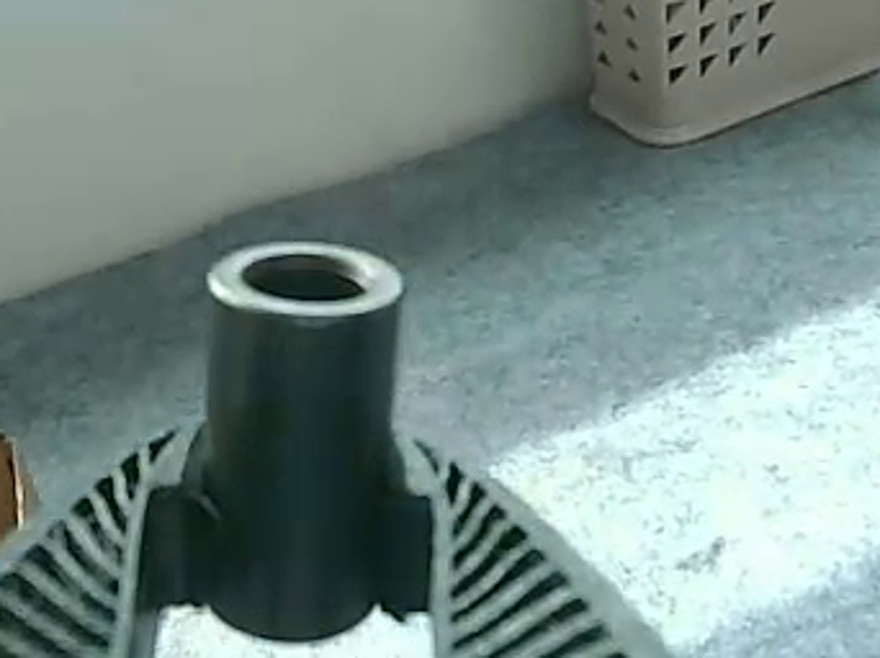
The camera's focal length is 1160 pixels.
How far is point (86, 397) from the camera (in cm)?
45.4
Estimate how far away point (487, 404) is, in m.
0.410
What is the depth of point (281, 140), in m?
0.549
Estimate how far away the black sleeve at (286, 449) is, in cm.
10.8
